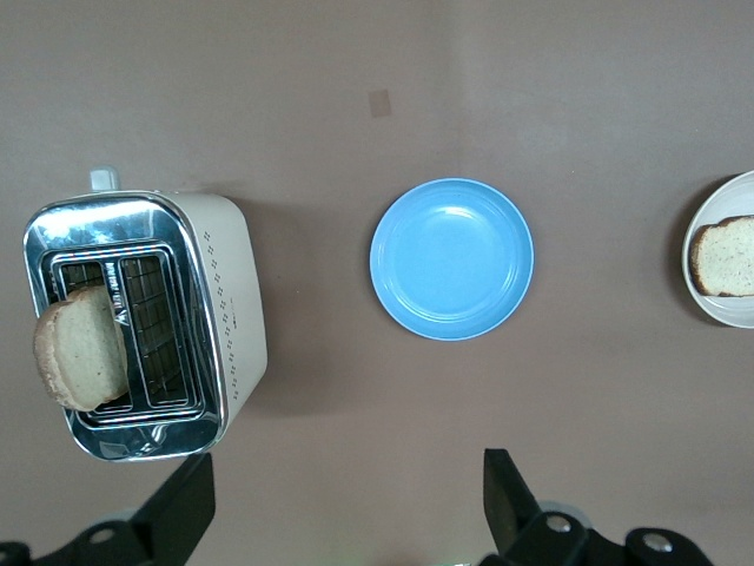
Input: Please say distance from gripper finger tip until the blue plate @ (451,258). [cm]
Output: roughly 42.5 cm
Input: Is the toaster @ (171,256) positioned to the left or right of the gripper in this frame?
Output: left
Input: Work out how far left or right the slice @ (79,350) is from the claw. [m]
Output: left 0.245 m
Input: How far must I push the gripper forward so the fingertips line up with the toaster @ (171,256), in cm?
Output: roughly 23.3 cm
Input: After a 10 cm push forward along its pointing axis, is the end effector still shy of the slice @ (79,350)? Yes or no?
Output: yes
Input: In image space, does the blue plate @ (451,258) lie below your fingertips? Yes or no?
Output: no
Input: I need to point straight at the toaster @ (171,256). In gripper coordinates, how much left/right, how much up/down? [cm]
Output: left 17.0 cm, up 6.9 cm
